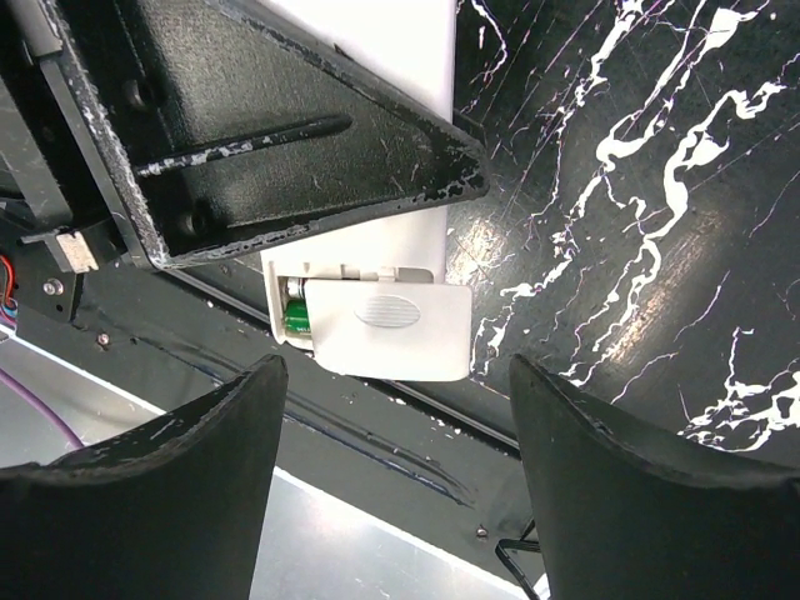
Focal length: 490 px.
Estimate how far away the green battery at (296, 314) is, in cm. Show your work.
Physical size ~ 1.0 cm
Edges: (296, 300), (296, 333)
Apparent size = 333 - 300 = 33 px
Depth = focal length * physical size / apparent size = 490 * 1.0 / 33 = 14.8 cm
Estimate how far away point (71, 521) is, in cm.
5.2
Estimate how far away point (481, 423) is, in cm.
37.6
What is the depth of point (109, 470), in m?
0.065
